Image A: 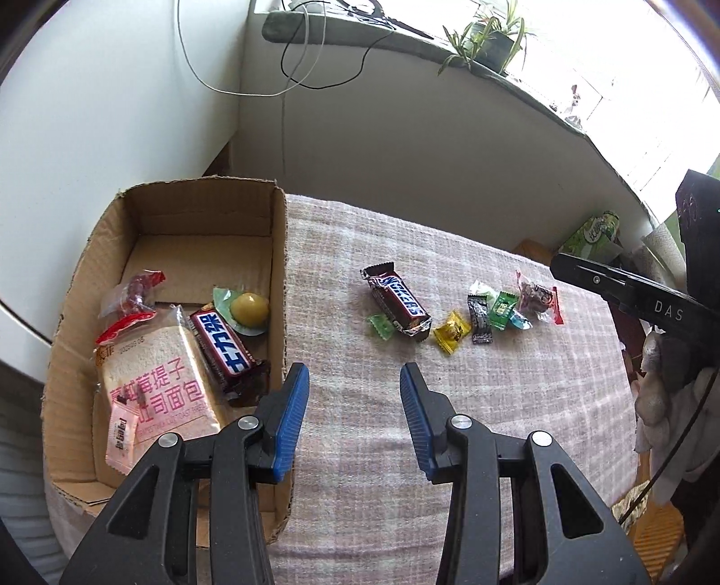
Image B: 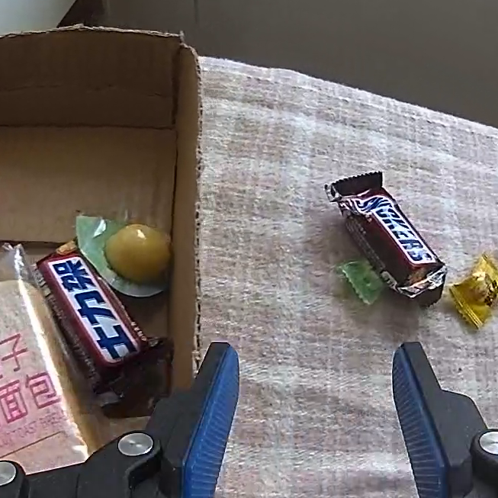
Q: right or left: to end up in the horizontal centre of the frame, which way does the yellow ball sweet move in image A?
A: Right.
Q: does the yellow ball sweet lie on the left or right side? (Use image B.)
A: Left.
